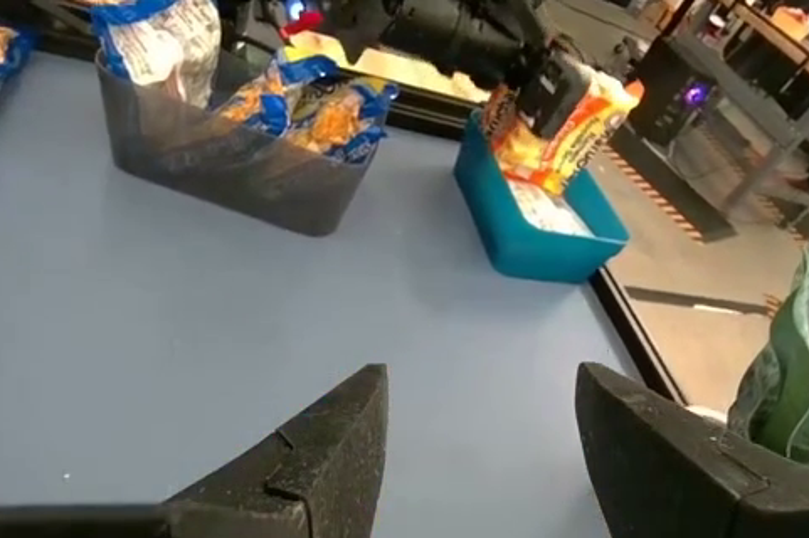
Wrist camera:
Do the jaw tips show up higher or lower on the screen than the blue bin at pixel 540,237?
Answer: lower
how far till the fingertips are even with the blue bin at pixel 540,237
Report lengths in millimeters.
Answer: 364
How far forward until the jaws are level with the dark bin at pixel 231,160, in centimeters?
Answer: 30.6
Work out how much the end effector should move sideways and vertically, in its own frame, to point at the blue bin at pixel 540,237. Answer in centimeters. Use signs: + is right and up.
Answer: +7.3, -5.9
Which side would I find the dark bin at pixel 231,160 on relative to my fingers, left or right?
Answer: left
